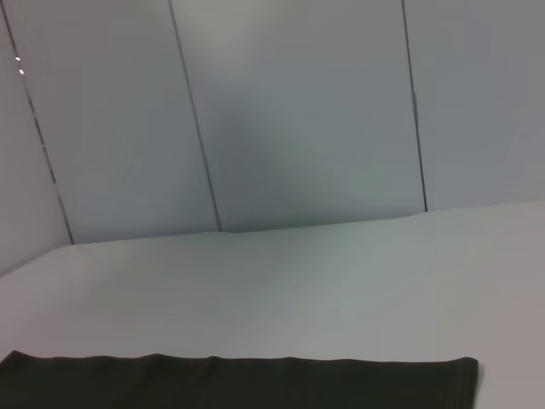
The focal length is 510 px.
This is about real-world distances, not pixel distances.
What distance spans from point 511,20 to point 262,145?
0.436 m

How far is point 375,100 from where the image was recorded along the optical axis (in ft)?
2.752

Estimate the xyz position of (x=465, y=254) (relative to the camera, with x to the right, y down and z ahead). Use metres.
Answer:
(0.252, 0.065, 0.696)

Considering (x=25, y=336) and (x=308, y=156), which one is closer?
(x=25, y=336)

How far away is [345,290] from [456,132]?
0.340 meters

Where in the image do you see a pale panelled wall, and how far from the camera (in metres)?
(298, 110), 0.887 metres

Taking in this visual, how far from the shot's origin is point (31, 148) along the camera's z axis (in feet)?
3.583

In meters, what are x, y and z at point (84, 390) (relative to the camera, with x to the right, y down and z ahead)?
(-0.198, 0.190, 0.537)

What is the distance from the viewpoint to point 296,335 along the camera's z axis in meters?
0.566

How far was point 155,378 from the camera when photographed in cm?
53.3

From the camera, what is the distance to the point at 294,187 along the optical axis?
3.069ft

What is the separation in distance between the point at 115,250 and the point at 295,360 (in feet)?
2.070

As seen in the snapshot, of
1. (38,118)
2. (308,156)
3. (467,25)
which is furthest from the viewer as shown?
(38,118)

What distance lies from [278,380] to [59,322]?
39.8 cm

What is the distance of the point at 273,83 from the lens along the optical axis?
887mm

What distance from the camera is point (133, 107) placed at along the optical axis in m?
1.003

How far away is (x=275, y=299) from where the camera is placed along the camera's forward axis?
0.667 meters

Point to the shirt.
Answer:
(238, 383)

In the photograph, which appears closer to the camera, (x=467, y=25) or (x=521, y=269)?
(x=521, y=269)
